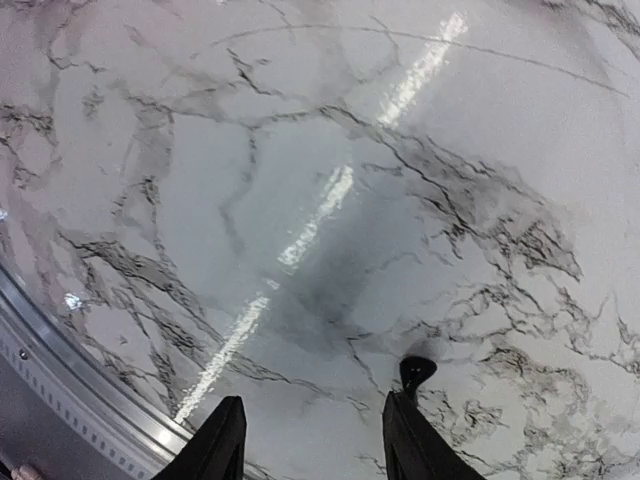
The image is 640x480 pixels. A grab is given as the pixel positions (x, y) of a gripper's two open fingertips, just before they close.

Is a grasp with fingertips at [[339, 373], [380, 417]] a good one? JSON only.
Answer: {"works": false, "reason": "misses"}

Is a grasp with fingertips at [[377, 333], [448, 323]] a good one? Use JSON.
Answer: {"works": false, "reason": "misses"}

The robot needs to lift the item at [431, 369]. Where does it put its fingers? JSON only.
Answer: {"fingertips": [[416, 339], [417, 393]]}

